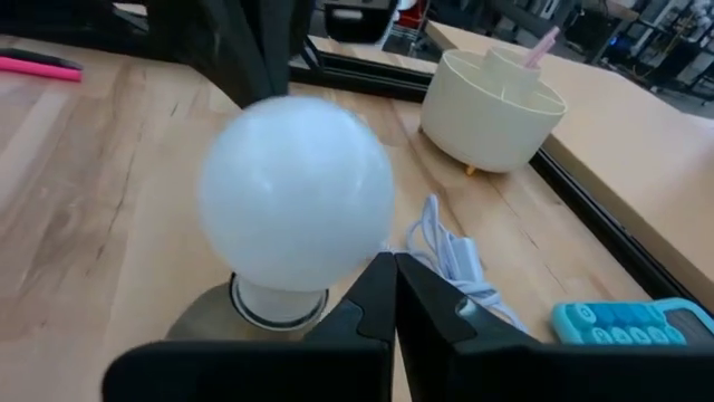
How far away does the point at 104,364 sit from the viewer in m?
0.175

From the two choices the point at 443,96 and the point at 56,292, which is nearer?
the point at 56,292

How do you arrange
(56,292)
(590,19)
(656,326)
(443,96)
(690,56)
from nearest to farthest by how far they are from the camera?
(56,292) < (656,326) < (443,96) < (590,19) < (690,56)

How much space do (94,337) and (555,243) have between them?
38.5 cm

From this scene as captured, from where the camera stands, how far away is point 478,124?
376mm

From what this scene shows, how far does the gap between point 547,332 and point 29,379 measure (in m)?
0.316

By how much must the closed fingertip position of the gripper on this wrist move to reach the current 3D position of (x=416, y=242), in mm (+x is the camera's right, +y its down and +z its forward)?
(37, 14, 192)

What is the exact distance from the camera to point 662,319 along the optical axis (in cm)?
28.4

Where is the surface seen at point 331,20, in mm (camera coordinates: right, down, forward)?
(-16, -105, 207)

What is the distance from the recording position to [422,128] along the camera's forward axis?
0.462 meters

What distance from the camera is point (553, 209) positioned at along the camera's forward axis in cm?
42.2

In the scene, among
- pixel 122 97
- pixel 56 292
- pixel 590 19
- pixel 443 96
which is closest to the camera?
pixel 56 292

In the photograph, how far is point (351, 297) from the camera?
7.3 centimetres

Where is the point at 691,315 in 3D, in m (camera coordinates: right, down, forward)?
(0.282, 0.095, 0.304)

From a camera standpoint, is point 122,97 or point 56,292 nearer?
point 56,292

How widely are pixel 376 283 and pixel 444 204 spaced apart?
0.290 metres

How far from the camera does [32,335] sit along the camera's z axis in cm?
17.5

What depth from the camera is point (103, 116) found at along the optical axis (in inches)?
12.06

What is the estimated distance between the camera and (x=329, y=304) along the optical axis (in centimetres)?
23.8

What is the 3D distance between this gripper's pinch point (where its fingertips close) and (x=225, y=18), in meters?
0.106

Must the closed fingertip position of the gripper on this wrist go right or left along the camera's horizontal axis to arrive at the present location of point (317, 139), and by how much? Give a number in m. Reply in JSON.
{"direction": "left", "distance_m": 0.023}

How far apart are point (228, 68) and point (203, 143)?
0.203 meters

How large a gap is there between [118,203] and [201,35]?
0.155 metres

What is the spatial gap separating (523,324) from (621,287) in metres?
0.150

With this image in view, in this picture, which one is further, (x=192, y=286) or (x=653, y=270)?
(x=653, y=270)

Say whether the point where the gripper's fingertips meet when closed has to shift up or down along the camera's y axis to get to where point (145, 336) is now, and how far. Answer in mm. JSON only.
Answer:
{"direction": "down", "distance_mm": 52}

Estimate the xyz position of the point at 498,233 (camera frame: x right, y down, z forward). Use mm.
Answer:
(135, 30, 352)
